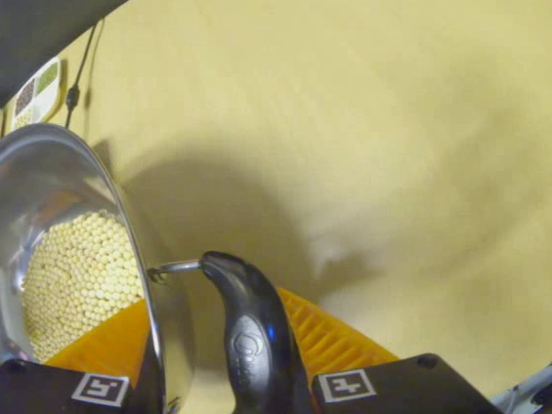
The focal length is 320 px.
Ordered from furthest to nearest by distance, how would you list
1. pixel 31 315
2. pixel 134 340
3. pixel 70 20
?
pixel 70 20 → pixel 31 315 → pixel 134 340

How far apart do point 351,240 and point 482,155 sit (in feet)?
0.472

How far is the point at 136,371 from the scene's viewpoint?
0.257ft

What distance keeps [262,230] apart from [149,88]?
25.2 centimetres

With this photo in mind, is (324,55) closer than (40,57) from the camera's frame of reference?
Yes

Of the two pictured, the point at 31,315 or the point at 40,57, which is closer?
the point at 31,315

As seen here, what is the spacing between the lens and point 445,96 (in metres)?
0.244

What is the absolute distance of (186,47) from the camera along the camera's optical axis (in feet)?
1.113

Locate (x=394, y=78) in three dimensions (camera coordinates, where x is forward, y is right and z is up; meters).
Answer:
(0.260, 0.117, 0.131)

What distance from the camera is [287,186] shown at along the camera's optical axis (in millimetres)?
273

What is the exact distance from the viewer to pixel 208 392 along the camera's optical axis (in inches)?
10.31

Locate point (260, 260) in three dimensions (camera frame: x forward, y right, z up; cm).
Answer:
(27.3, -1.3, -5.3)

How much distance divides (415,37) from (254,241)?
28.1 cm

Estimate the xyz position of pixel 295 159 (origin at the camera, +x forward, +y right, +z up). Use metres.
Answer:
(0.274, 0.018, 0.047)

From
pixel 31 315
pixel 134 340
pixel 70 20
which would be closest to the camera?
pixel 134 340

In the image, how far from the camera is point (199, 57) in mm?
330

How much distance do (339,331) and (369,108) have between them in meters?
0.222

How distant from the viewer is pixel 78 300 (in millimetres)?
210

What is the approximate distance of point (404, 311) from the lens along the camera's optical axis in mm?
231

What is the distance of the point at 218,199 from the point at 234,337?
0.206 meters

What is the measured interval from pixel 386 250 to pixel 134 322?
0.196m

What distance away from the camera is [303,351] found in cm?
9.8
